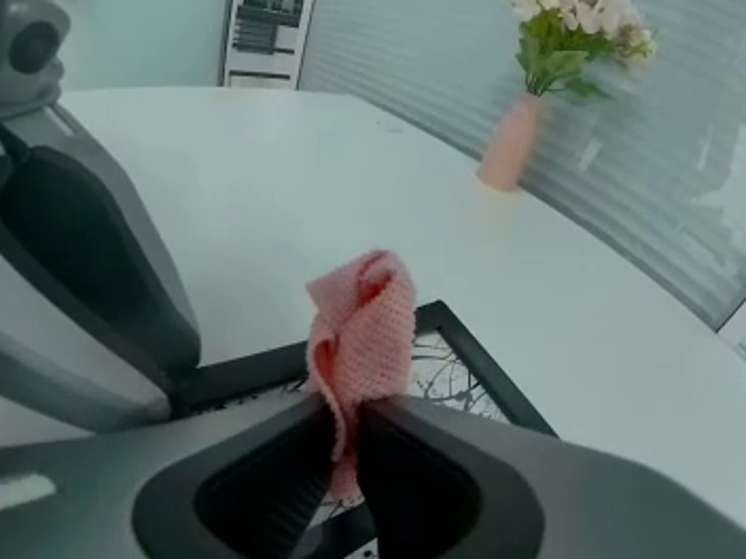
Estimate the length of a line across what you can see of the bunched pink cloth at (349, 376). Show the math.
Physical size ~ 3.3 cm
Endpoints: (310, 376), (410, 376)
Size in the image = 410 - 310 = 100 px
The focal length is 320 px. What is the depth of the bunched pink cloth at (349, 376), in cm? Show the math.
Depth = focal length * physical size / size in the image = 320 * 3.3 / 100 = 10.6 cm
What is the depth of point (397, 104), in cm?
64.0
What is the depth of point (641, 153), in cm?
31.4
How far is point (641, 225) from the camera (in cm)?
33.0
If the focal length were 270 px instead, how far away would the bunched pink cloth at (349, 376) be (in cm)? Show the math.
Depth = focal length * physical size / size in the image = 270 * 3.3 / 100 = 8.9 cm
